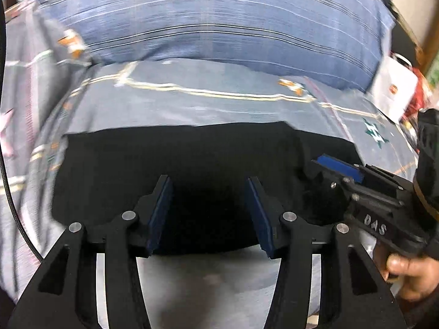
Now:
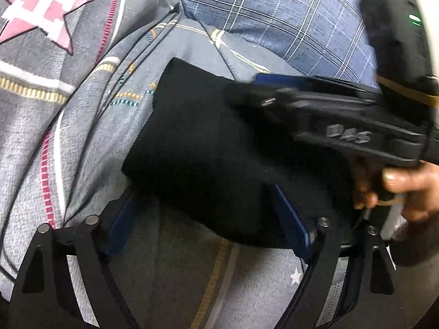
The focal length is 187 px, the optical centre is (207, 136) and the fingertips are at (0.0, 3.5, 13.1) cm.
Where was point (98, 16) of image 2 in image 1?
[22, 121]
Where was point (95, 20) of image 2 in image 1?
[21, 126]
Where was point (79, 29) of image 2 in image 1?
[15, 137]
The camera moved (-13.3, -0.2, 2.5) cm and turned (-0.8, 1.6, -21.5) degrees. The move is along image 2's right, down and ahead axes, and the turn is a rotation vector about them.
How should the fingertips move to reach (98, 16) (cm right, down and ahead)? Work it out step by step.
In image 1: (22, 121)
Lens distortion: too large to triangulate
Depth ≈ 13.0 cm
Right of the camera ≈ -10.6 cm
Down from the camera ≈ -11.7 cm
From the fingertips = (right, down, depth) − fingertips = (-10.6, -11.7, 13.0) − (0.0, 3.5, 13.1) = (-10.6, -15.2, -0.1) cm
Is that point where the fingertips would close? no
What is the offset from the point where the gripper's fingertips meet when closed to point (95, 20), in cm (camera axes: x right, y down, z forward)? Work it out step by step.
In image 1: (21, 126)
Lens distortion: too large to triangulate
Depth ≈ 12.7 cm
Right of the camera ≈ -10.6 cm
Down from the camera ≈ -11.0 cm
From the fingertips = (right, down, depth) − fingertips = (-10.6, -11.0, 12.7) − (0.0, 3.5, 13.1) = (-10.6, -14.5, -0.4) cm
Is that point where the fingertips would close? no
